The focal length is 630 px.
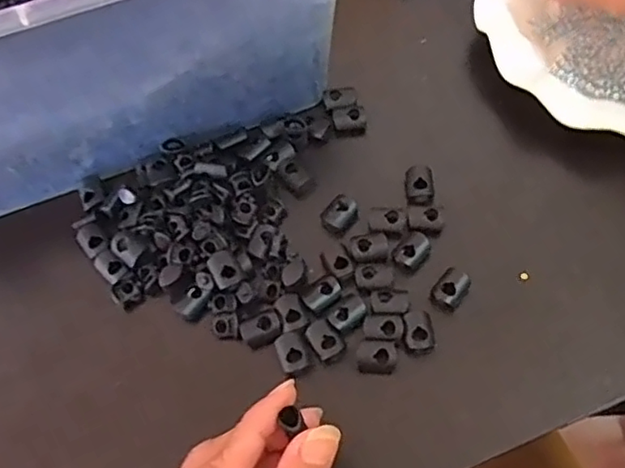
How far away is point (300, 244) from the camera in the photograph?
35.9 cm

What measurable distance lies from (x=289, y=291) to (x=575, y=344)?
5.92 inches

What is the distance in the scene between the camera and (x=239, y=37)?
1.032 feet

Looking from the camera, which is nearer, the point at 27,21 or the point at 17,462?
the point at 27,21

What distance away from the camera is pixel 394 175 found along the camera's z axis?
0.37 metres

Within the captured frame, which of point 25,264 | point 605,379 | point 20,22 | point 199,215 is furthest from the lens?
point 25,264

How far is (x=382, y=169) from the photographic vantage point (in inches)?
14.73

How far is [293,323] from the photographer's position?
326mm

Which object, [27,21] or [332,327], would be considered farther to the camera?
[332,327]

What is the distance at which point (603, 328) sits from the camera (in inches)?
12.54

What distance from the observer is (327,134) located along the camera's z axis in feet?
1.25

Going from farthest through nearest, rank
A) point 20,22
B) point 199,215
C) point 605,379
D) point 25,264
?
1. point 25,264
2. point 199,215
3. point 605,379
4. point 20,22

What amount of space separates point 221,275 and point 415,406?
0.392ft

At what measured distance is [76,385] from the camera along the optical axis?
33.9cm

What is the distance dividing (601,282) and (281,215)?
180 mm

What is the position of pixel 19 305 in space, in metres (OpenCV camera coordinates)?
(-0.169, 0.041, 0.380)

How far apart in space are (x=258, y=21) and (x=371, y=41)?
0.437 ft

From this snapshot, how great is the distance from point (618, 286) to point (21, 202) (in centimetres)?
33.7

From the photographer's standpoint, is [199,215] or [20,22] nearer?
[20,22]

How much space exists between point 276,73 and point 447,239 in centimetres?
13.2

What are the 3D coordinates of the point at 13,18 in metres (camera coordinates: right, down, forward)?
(-0.113, -0.082, 0.248)

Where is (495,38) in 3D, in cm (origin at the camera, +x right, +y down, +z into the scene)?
(11.2, -12.0, 37.6)

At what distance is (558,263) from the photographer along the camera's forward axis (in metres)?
0.34
